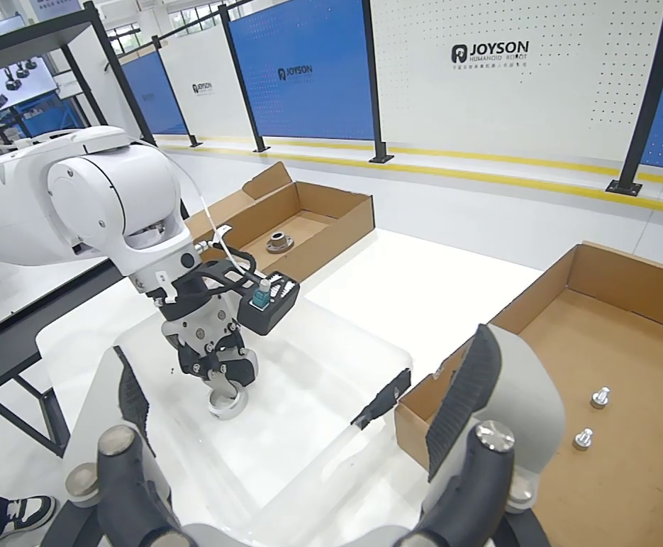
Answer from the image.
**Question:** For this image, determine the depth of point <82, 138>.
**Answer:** 28.8 centimetres

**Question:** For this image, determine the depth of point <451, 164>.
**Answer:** 237.8 centimetres

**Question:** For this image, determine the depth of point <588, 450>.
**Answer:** 29.2 centimetres

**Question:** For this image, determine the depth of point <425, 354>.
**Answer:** 41.3 centimetres

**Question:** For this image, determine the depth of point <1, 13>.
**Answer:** 332.0 centimetres

